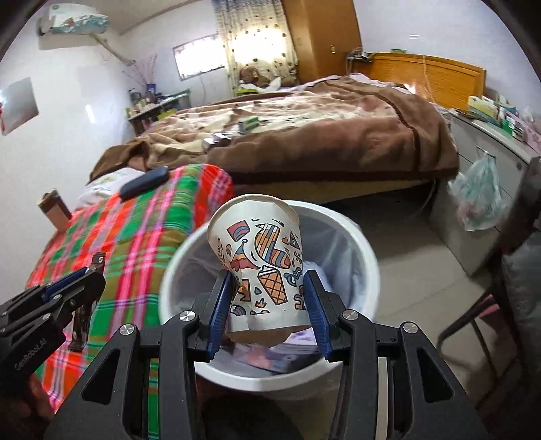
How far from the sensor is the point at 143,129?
2.07 metres

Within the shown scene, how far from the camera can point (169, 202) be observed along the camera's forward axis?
35.8 cm

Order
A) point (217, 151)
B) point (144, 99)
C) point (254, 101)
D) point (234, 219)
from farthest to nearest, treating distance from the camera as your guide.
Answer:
point (144, 99)
point (254, 101)
point (217, 151)
point (234, 219)

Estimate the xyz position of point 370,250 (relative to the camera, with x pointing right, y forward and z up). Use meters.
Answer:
(0.110, 0.198, -0.027)

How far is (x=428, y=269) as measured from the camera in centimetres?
64.4

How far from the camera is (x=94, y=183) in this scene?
0.72 meters

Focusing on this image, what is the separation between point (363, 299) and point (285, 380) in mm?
103

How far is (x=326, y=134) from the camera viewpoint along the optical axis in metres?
0.59

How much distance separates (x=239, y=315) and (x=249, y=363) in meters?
0.17

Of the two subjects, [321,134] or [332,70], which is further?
[332,70]

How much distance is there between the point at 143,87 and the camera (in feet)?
6.35

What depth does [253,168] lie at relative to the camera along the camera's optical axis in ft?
2.01

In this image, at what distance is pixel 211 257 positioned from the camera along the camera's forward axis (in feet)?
0.94

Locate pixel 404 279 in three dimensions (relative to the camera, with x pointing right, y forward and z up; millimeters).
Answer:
(536, 652, -210)

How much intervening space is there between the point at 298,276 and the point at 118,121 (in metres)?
2.57

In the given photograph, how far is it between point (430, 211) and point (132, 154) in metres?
1.51

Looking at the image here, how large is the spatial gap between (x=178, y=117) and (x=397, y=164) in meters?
1.53

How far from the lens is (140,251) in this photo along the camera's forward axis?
0.27m

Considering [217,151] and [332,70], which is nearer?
[217,151]

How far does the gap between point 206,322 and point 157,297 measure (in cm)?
17.7

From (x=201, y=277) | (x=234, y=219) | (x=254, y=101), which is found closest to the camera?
(x=234, y=219)

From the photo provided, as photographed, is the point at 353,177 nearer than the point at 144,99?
Yes

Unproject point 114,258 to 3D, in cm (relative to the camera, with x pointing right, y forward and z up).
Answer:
(-24.7, 27.3, -5.6)
